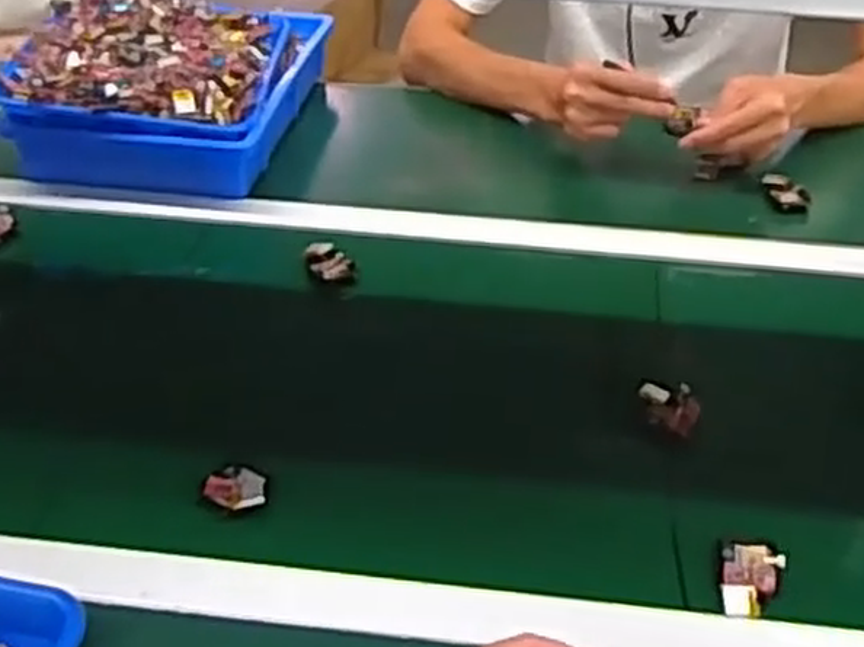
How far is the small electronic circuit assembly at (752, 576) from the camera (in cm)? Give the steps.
Endpoints: (752, 543), (752, 619)
Real span ≈ 4.7 cm
Span in the image = 619 − 543 = 76 px
Focal length ≈ 1060 px
Distance from the camera = focal length × real span ÷ span in the image = 1060 × 4.7 ÷ 76 = 65.6 cm
